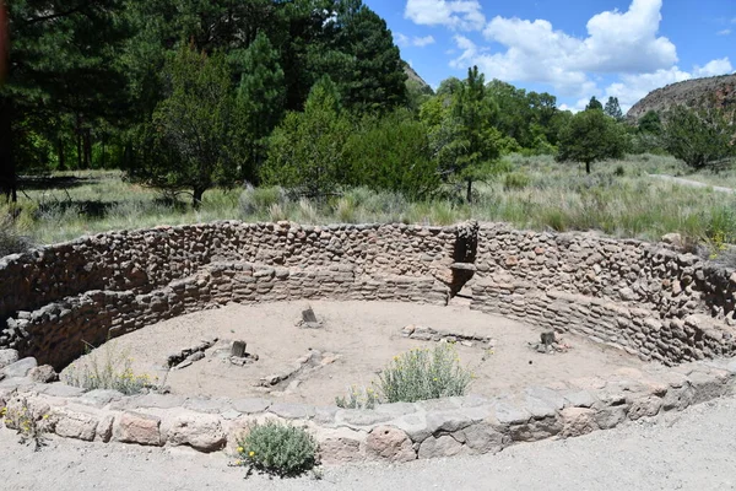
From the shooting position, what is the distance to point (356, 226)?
1239 cm

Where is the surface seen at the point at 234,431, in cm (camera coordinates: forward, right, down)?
(433, -100, 140)

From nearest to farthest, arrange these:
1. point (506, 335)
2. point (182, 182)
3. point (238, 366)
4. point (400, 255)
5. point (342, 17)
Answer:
point (238, 366) → point (506, 335) → point (400, 255) → point (182, 182) → point (342, 17)

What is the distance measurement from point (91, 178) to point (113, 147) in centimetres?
1348

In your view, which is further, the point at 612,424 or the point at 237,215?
the point at 237,215

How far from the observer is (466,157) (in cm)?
1577

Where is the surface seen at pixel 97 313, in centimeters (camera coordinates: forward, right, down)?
(930, -439, 110)

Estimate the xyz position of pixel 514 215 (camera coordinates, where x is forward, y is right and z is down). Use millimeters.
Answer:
(12164, 3110, -638)

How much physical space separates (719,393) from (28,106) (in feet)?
51.8

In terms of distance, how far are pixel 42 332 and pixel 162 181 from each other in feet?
27.8

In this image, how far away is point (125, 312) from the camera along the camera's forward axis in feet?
32.4

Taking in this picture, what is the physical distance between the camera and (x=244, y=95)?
62.9 feet

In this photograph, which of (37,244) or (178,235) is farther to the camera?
(178,235)

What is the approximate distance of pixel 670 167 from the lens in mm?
29656

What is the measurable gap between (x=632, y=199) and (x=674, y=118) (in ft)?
70.8

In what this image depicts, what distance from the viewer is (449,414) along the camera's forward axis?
14.5ft

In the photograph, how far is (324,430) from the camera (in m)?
4.29

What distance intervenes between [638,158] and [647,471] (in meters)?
34.8

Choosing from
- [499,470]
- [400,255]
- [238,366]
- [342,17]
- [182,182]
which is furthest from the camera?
[342,17]

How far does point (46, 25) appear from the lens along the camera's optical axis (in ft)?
41.9

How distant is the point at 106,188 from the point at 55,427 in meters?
19.0

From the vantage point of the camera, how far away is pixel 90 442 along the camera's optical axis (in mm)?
4480
